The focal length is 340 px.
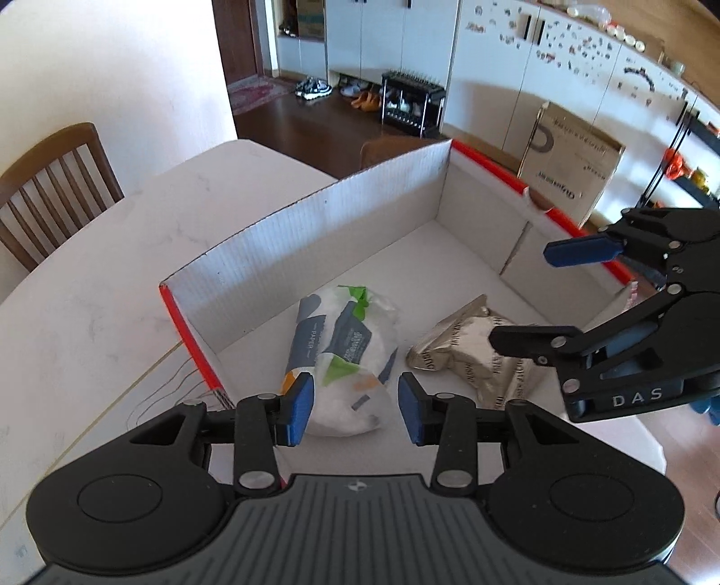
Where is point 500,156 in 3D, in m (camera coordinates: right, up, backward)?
(0.811, 0.803, -1.646)

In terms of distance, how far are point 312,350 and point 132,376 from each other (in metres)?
0.187

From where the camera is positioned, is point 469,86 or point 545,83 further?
point 469,86

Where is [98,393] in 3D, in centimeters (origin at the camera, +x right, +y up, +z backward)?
(-25.0, -9.1, -24.7)

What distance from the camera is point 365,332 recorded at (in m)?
0.256

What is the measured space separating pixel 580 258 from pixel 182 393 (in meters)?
0.325

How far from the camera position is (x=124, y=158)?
83.4cm

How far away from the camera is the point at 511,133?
4.913 feet

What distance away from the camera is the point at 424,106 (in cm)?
162.3

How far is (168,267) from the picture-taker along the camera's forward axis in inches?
12.97

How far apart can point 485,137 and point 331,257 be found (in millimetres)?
1771

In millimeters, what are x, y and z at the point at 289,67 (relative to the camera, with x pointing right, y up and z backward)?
(-563, 1957, -2311)

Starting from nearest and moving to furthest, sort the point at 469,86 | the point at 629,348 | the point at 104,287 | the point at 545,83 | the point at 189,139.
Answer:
the point at 629,348
the point at 104,287
the point at 189,139
the point at 545,83
the point at 469,86

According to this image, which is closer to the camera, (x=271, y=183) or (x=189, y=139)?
(x=271, y=183)

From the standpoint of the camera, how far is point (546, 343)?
13.8 centimetres

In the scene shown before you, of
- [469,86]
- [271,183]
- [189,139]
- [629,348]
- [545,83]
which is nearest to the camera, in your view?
[629,348]

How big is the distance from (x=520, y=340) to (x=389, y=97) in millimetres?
2109

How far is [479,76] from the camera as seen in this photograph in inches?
54.91

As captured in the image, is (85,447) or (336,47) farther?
(336,47)

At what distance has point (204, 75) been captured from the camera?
86.4cm

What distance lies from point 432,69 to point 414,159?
1.796 m

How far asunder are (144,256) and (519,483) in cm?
40.9

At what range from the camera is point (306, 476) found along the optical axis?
0.060 m
